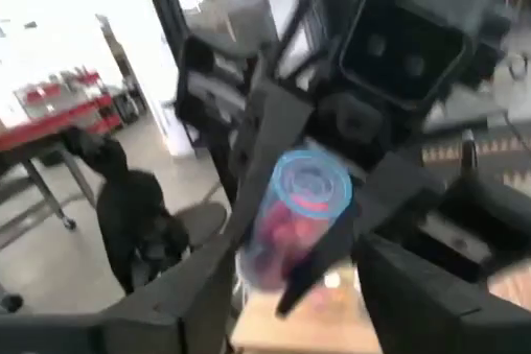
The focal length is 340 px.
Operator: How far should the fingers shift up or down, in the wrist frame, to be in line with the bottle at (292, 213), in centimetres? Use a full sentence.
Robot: In the wrist view, the vertical jog that puts the tool tip in line with the bottle at (292, 213) is 1.9 cm up.
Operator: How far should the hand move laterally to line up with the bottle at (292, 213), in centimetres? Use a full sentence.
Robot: The lateral offset of the bottle at (292, 213) from the gripper fingertips is 0.4 cm left.
